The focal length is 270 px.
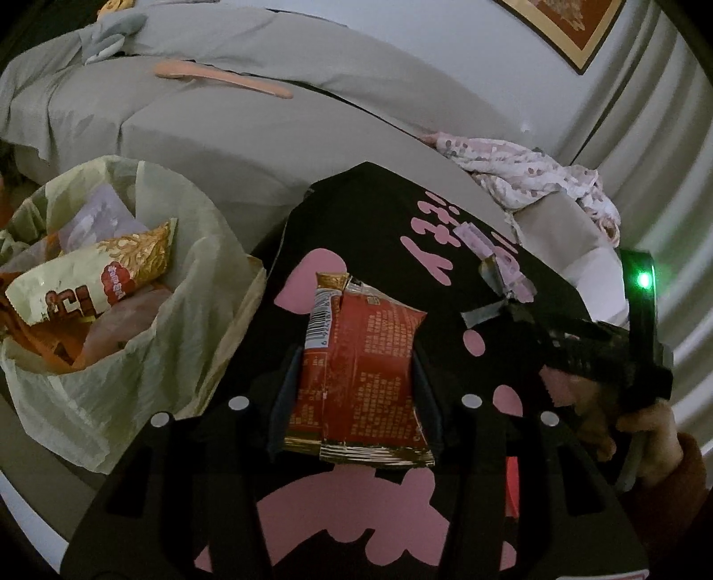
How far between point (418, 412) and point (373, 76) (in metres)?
0.997

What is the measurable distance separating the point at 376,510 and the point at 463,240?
33.2 centimetres

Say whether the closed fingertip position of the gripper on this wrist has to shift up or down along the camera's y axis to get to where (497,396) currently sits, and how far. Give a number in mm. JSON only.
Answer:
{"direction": "down", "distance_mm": 61}

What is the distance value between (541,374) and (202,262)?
1.057 ft

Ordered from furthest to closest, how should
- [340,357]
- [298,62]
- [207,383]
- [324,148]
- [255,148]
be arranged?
[298,62]
[324,148]
[255,148]
[207,383]
[340,357]

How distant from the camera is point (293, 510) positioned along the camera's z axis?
100 mm

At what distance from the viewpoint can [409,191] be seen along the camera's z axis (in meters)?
0.402

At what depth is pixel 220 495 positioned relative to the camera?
4.0 centimetres

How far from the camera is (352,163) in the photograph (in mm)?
469

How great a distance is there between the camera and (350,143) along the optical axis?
0.524m

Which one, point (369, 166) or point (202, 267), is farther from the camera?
point (369, 166)

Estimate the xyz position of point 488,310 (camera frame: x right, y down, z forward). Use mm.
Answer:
(136, 27, 254)

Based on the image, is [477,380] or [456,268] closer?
[477,380]

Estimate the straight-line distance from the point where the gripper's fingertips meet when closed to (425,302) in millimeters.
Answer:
127

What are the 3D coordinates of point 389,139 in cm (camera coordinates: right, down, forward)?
(9.5, -38.6, 65.7)

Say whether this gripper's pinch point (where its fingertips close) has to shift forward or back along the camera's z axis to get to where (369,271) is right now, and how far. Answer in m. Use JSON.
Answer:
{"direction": "forward", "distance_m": 0.108}

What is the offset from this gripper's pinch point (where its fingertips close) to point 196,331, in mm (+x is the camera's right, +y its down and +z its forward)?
(-94, -7, 12)

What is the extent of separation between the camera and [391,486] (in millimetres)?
125

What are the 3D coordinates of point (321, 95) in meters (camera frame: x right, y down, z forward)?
(-0.103, -0.600, 0.719)

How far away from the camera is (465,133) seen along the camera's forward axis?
2.709 feet

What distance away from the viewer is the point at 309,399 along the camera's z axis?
9.7 centimetres

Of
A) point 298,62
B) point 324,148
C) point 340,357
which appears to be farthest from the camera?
point 298,62

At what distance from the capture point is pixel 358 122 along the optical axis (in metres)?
0.651

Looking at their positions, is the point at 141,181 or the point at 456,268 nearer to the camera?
the point at 141,181

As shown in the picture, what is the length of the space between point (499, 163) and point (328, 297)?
35.36 inches

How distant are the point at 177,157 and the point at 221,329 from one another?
42.2 cm

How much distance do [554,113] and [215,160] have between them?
1415mm
